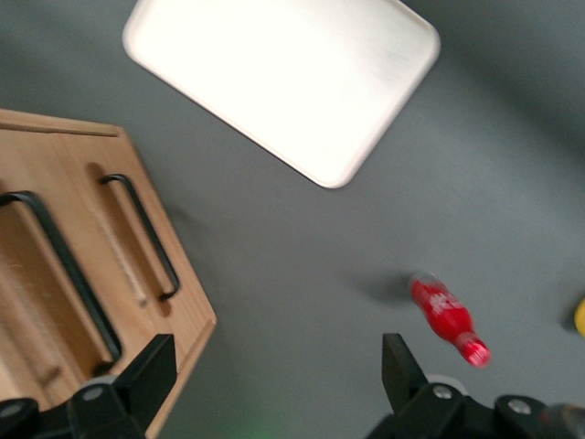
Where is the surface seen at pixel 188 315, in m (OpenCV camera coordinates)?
(-0.155, 0.137, 0.506)

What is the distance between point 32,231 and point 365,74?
44.5cm

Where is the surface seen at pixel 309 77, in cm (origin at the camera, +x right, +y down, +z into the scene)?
(1.8, -20.7, 51.1)

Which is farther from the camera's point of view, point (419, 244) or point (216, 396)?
point (216, 396)

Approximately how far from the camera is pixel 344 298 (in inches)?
22.90

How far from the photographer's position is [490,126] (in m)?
0.516

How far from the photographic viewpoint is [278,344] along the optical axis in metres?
0.604

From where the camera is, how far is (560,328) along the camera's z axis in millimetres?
581

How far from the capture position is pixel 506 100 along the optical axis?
0.508 meters

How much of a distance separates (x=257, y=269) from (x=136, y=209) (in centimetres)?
21.8

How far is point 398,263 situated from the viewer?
1.857 ft

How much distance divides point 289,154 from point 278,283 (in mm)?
210

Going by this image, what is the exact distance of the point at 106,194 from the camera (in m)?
0.424

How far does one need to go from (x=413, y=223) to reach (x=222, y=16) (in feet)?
1.367

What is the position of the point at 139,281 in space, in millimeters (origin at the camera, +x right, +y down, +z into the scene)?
(-189, 74, 422)

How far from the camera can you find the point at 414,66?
50.2cm

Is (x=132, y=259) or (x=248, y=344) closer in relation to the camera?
(x=132, y=259)

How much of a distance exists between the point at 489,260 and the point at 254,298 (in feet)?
1.265

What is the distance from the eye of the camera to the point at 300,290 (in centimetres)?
58.1

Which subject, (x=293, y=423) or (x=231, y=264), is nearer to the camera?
(x=231, y=264)

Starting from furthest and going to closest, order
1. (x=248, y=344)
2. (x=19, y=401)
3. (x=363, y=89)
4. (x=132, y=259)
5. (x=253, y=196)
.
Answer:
(x=248, y=344), (x=253, y=196), (x=363, y=89), (x=132, y=259), (x=19, y=401)

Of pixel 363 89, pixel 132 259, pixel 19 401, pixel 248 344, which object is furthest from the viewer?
pixel 248 344

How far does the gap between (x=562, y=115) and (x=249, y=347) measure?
24.00 inches
